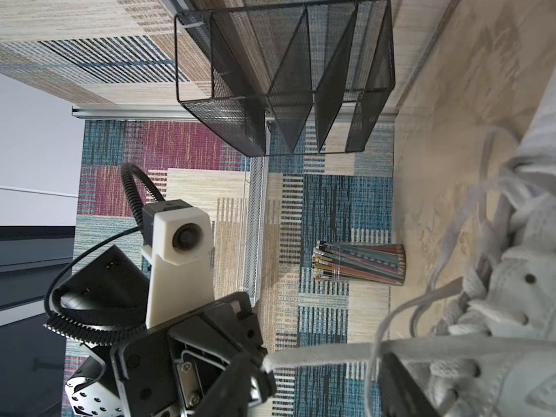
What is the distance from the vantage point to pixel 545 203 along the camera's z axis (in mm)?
89

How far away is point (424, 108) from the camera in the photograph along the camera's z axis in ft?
1.466

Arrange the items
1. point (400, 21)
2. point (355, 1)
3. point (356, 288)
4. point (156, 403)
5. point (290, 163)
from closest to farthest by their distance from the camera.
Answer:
point (156, 403) → point (355, 1) → point (400, 21) → point (356, 288) → point (290, 163)

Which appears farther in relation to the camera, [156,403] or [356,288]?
[356,288]

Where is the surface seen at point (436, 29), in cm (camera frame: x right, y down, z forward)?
(26.3, -27.7, 42.7)

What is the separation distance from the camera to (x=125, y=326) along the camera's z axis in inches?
9.57

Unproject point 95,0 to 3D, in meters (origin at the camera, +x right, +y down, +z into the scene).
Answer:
(-0.275, -0.300, 0.472)

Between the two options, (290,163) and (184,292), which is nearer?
(184,292)

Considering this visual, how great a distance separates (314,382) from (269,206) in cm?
48.5

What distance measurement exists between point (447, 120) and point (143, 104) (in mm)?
811

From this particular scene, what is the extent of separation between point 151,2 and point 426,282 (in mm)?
597

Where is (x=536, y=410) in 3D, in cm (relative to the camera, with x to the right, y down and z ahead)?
(9.1, 6.7, 8.3)

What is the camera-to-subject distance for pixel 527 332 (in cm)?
8.9

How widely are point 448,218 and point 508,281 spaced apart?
27.0cm

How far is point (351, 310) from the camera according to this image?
738 mm

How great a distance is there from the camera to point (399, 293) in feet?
1.878

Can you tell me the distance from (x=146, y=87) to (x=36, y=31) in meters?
0.211

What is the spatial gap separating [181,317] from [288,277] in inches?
23.41

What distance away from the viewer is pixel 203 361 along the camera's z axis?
186 mm

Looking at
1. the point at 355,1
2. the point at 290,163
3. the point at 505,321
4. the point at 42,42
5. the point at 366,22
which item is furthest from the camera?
the point at 290,163

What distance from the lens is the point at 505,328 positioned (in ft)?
0.310

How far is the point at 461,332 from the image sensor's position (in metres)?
0.106

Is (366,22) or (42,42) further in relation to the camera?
(42,42)
